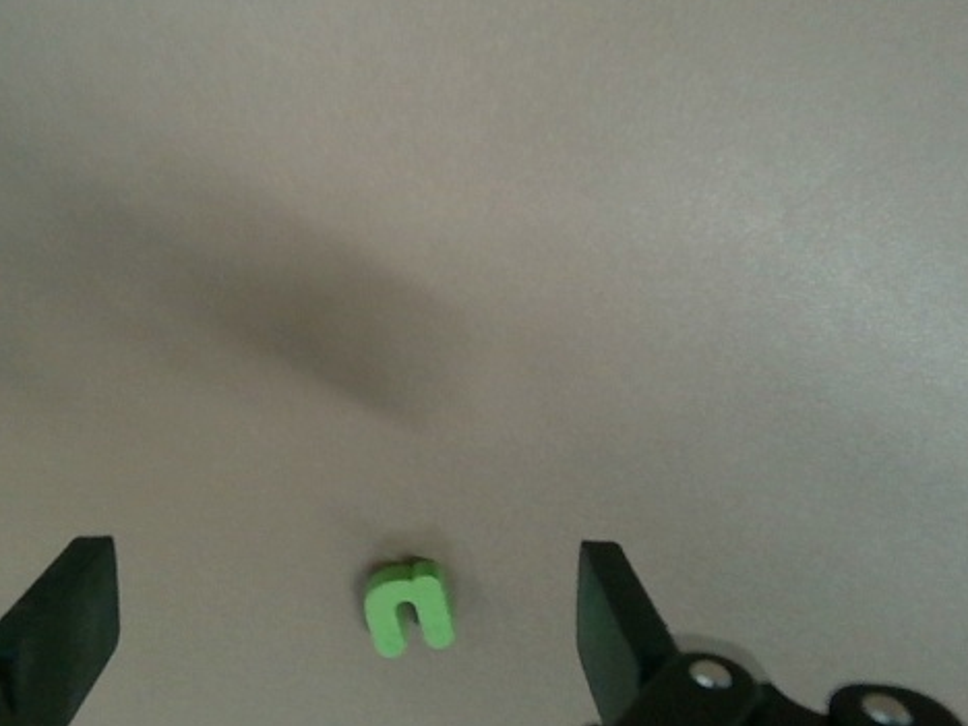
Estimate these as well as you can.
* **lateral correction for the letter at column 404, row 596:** Right.
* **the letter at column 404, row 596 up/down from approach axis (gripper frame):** Down 3.1 centimetres.
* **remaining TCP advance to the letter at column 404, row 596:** 5.8 centimetres.
